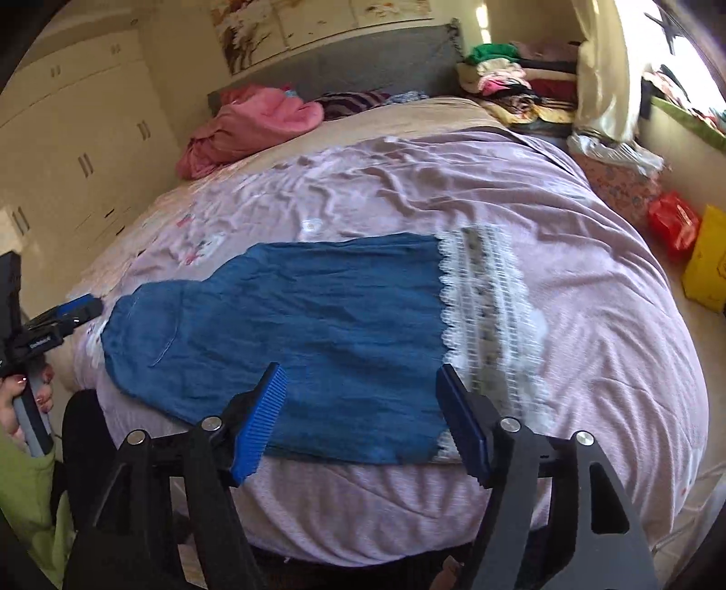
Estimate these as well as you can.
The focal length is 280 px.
Now determine: the pink bedspread at pixel <454, 191> or the surface at <174, 305>, which is farther from the camera?
The pink bedspread at pixel <454, 191>
Where in the image can you see a pink blanket?
<254, 127>
Out of the surface at <402, 465> and the surface at <290, 178>, which is closer in?
The surface at <402, 465>
What's the range from the camera to the surface at <467, 132>? Round it.
Approximately 0.54 m
The grey headboard at pixel <345, 68> — depth? Round it.
Approximately 1.53 m
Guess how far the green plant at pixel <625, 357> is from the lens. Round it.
Not found
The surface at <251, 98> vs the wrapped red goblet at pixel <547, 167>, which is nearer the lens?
Can't see any wrapped red goblet
